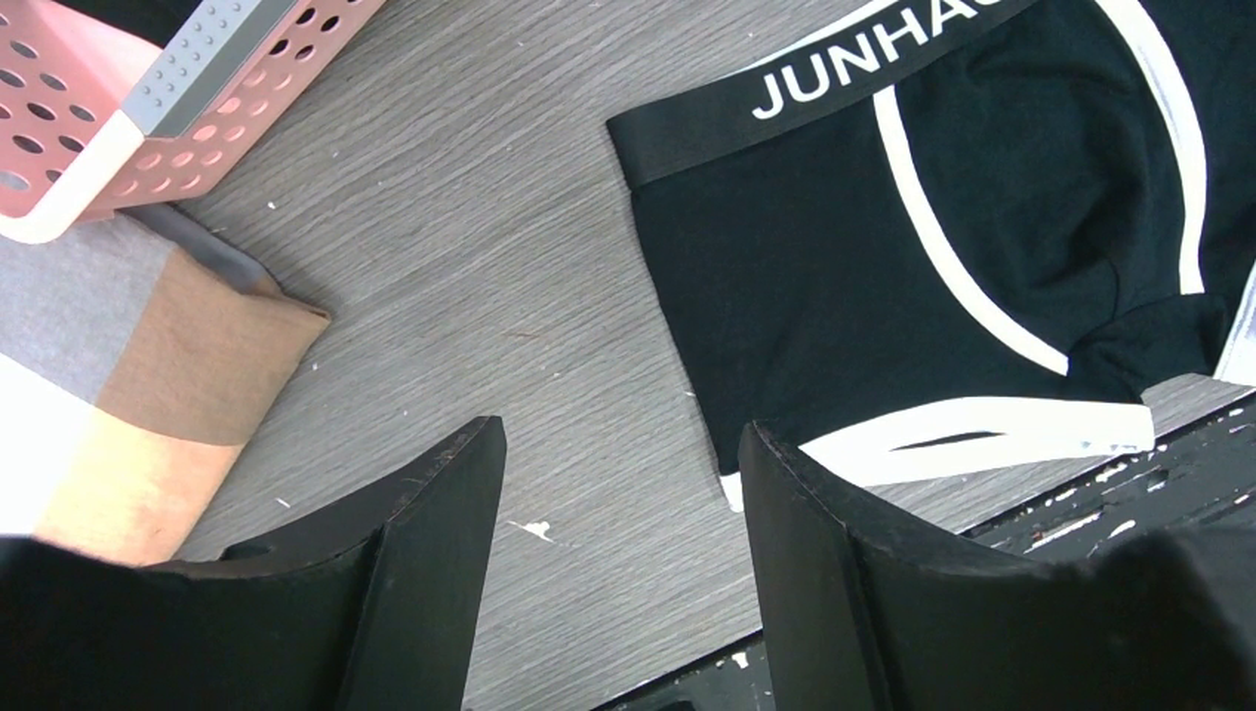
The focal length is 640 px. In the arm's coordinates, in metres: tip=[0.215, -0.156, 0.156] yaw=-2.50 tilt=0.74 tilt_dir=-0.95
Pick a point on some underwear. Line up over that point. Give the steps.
Underwear: pixel (889, 252)
Spot straight below the gripper: (613, 357)
Offset right in the image: about 0.121 m
Offset up in the image: about 0.048 m
Image right, in the arm's axes = (cos(yaw), sin(yaw)) = (cos(-2.50), sin(-2.50)) = (-0.801, -0.598)
Image up, in the arm's axes = (-sin(yaw), cos(yaw)) = (0.598, -0.801)
Move = offset right * image right + offset up * image up = 0.121 * (-0.801, -0.598) + 0.048 * (0.598, -0.801) = (-0.068, -0.111) m
Target = tip + move = (0.215, -0.156) + (-0.068, -0.111) = (0.147, -0.267) m
Distance to move = sqrt((-0.068)^2 + (-0.111)^2) = 0.130 m
Lined up to begin with (within 0.02 m)? 0.130 >= 0.02, so no
